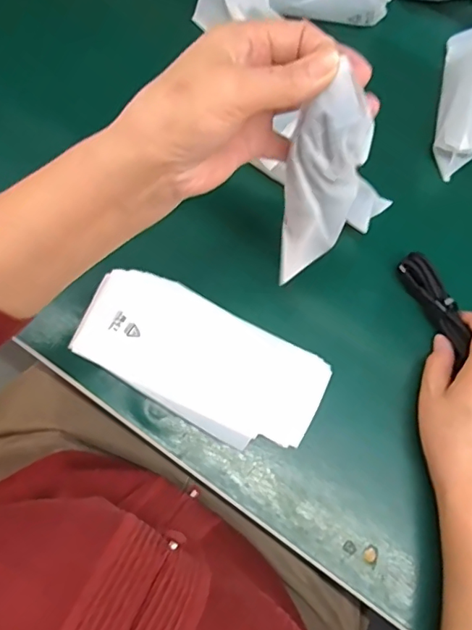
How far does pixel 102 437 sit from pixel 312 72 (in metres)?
0.351

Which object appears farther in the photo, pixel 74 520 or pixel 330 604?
pixel 330 604

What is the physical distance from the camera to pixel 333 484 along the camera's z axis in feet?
1.311

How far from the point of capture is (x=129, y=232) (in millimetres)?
291

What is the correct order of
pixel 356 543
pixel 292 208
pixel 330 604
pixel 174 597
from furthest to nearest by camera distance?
pixel 330 604 > pixel 356 543 > pixel 292 208 > pixel 174 597

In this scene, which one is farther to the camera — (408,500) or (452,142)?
(452,142)

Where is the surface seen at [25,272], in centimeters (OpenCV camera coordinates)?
(-11.7, -2.3, 28.0)

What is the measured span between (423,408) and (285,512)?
13.3cm

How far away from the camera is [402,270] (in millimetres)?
434

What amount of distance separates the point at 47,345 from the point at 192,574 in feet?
0.776

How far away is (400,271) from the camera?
437 mm

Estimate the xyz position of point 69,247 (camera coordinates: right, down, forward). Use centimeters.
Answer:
(-9.2, -3.7, 27.9)

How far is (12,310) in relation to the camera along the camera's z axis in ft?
0.988

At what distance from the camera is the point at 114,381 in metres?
0.418

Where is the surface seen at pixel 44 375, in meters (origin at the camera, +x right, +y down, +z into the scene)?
(-0.201, 0.063, 0.529)

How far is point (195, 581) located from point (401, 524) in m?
0.199

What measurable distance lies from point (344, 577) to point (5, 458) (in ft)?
1.015

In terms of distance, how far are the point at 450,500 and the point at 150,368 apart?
244 mm

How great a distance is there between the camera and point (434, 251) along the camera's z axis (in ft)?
1.562

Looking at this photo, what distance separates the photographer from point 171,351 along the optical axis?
1.360ft

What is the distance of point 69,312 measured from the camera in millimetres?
429

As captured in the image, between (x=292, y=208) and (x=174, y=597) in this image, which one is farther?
(x=292, y=208)

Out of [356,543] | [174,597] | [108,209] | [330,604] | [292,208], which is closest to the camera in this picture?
[174,597]
